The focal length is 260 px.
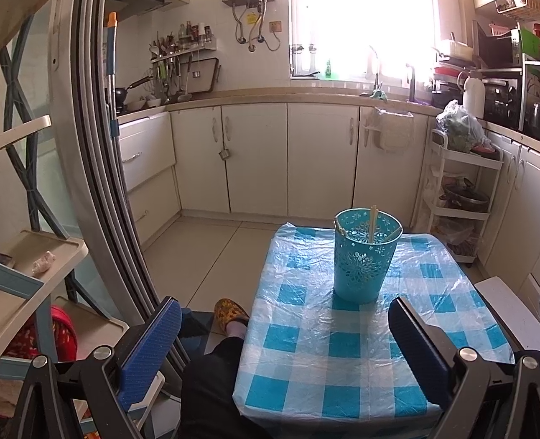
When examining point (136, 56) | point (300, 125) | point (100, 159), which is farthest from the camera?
point (136, 56)

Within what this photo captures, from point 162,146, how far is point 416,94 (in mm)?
1725

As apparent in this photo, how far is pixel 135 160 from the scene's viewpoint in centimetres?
116.4

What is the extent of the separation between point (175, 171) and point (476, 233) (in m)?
1.839

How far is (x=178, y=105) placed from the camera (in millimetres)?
1353

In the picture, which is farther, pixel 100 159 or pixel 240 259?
pixel 240 259

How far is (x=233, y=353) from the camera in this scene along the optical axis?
452 millimetres

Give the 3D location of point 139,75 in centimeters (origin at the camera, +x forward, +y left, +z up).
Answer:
(166.2, 107.3, 117.3)

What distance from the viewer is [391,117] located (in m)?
0.999

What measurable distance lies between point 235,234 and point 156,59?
148.4cm

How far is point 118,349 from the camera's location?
0.236ft

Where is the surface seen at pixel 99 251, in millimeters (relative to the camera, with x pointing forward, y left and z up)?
(377, 301, -53)

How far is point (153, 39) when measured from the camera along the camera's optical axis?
59.29 inches

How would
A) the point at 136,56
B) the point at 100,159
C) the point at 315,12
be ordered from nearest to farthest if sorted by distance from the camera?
the point at 100,159 < the point at 315,12 < the point at 136,56

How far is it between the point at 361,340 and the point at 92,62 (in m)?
0.642

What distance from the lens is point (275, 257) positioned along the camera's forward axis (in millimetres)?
624

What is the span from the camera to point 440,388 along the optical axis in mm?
56

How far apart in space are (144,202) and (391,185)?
4.486 feet

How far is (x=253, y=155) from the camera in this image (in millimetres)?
1412

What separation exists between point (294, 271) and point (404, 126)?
890 millimetres

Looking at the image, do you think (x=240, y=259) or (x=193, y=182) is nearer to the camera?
(x=240, y=259)

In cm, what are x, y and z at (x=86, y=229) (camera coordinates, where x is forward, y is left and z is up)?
(36.2, 31.8, -1.4)

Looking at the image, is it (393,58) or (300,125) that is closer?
(300,125)
